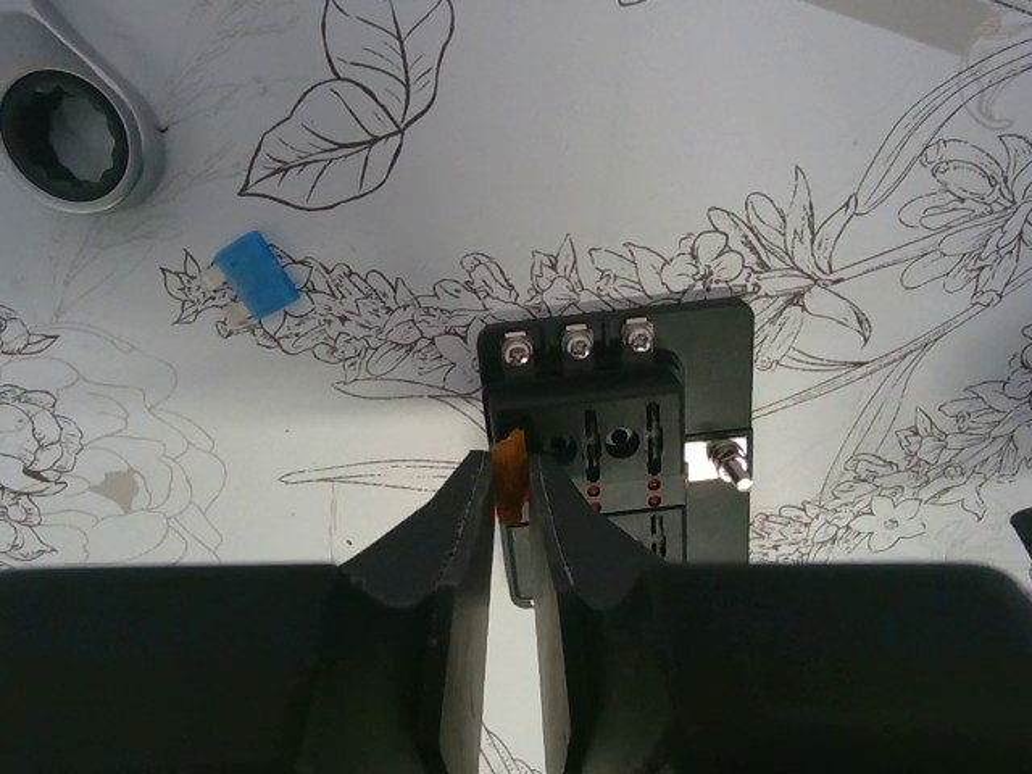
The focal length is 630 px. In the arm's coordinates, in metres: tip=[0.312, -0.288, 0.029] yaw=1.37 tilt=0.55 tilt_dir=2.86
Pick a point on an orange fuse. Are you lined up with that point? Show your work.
Orange fuse: at (510, 460)
Spot straight below the gripper: (489, 427)
Error right in the picture ~ 0.005 m
Error up in the picture ~ 0.003 m
Picture right, in the arm's axes = (cos(yaw), sin(yaw)) = (cos(1.37), sin(1.37)) = (0.199, 0.980)
Picture up, in the arm's axes = (-sin(yaw), cos(yaw)) = (-0.980, 0.199)
Move = error right * picture right + error up * picture up = 0.005 * (0.199, 0.980) + 0.003 * (-0.980, 0.199) = (-0.002, 0.005) m
Target = tip + move = (0.312, -0.288) + (-0.002, 0.005) = (0.310, -0.283) m
Length of the move = sqrt((-0.002)**2 + 0.005**2) = 0.005 m
Lined up (within 0.02 m)? 0.005 < 0.02, so yes
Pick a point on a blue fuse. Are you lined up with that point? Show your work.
Blue fuse: at (252, 270)
Spot straight below the gripper: (489, 427)
Error right in the picture ~ -0.057 m
Error up in the picture ~ 0.044 m
Picture right, in the arm's axes = (cos(yaw), sin(yaw)) = (cos(1.37), sin(1.37)) = (0.199, 0.980)
Picture up, in the arm's axes = (-sin(yaw), cos(yaw)) = (-0.980, 0.199)
Move = error right * picture right + error up * picture up = -0.057 * (0.199, 0.980) + 0.044 * (-0.980, 0.199) = (-0.054, -0.047) m
Target = tip + move = (0.312, -0.288) + (-0.054, -0.047) = (0.258, -0.335) m
Length of the move = sqrt((-0.054)**2 + (-0.047)**2) = 0.072 m
Lined up (within 0.02 m)? 0.072 >= 0.02, so no
